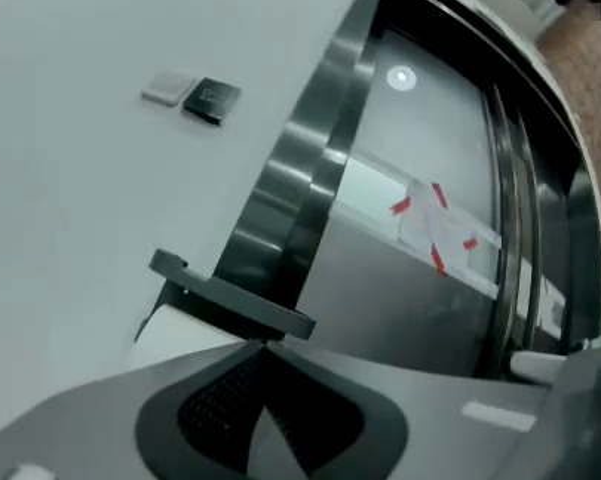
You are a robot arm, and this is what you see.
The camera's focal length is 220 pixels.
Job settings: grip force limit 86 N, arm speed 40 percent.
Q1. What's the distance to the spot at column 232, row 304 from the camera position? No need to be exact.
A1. 189 mm.

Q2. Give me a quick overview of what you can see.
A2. Your gripper is at the bottom of the view, over a white surface with two small square items on it, one pale and one black. Beside that surface is a shiny, metal-edged area with a grey panel, where a white sheet has red strips around it. A patch of brown shows in the top right corner.

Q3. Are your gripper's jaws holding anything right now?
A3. No, nothing can be seen held in the jaws.

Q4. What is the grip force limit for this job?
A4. 86 N

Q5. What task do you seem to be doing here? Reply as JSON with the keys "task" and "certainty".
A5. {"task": "possibly picking up or moving the small square items on the white surface", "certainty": "low"}

